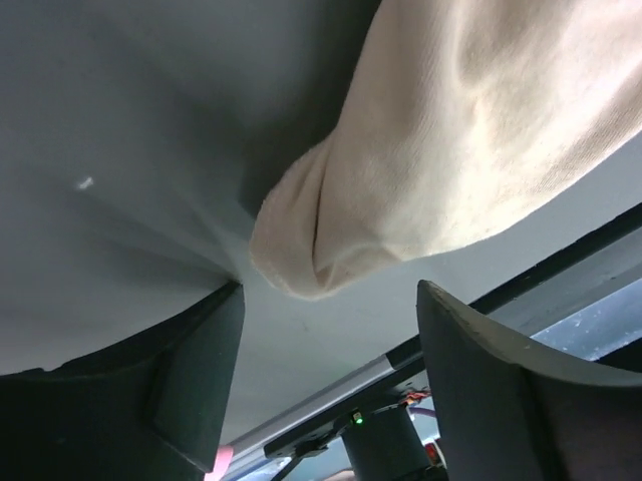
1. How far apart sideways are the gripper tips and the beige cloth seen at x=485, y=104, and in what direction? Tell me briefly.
Just about 3.5 cm right.
